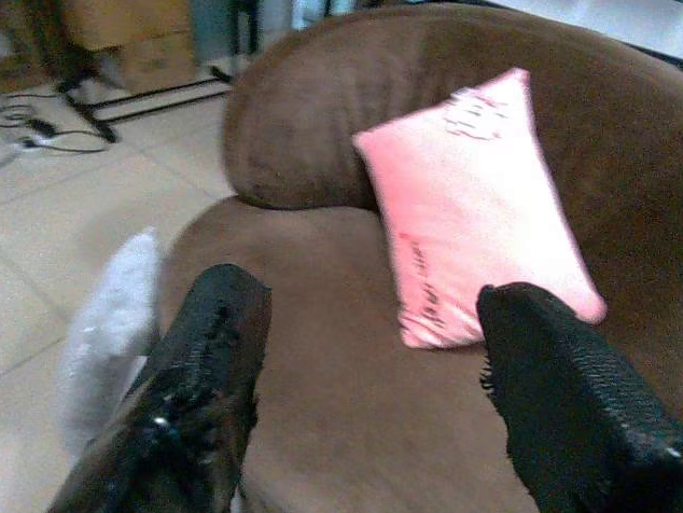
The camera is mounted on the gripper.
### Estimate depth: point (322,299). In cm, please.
64.6 cm

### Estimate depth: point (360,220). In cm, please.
83.9 cm

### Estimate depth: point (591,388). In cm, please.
6.5 cm

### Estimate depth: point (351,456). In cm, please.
49.8 cm

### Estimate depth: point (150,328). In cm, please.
65.6 cm

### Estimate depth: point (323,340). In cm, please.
59.5 cm

